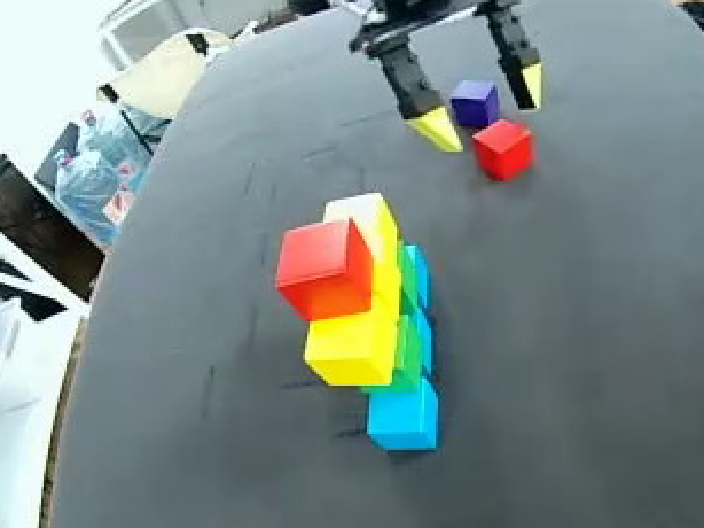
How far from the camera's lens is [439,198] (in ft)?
1.170

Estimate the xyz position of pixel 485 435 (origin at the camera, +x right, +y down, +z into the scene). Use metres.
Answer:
(0.070, 0.090, 0.237)

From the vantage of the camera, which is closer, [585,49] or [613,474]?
[613,474]

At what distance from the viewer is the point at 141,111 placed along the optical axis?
169.3 cm

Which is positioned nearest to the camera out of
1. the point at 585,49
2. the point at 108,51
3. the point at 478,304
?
the point at 478,304

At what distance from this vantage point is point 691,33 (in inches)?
16.26

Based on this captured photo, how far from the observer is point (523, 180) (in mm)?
340

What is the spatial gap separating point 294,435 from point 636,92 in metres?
0.400

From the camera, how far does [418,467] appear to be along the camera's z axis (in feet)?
0.789

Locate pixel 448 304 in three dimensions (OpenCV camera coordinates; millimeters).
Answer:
(60, 25, 296)

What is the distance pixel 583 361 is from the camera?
24.1 centimetres

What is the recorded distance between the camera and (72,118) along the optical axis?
229.3 cm

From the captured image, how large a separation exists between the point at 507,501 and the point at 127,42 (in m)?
3.285

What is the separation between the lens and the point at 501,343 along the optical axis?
267 mm

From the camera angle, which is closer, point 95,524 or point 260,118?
point 95,524

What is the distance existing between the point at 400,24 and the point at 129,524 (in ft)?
1.271

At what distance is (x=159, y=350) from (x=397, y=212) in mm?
220

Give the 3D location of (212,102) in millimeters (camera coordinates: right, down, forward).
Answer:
(-201, -233, 639)

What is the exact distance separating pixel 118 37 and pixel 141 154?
48.84 inches

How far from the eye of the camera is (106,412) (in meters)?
0.361

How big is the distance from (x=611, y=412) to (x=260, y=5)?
3.347 m

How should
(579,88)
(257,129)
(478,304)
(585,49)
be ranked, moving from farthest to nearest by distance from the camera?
(257,129), (585,49), (579,88), (478,304)

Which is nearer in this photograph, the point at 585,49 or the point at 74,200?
the point at 585,49
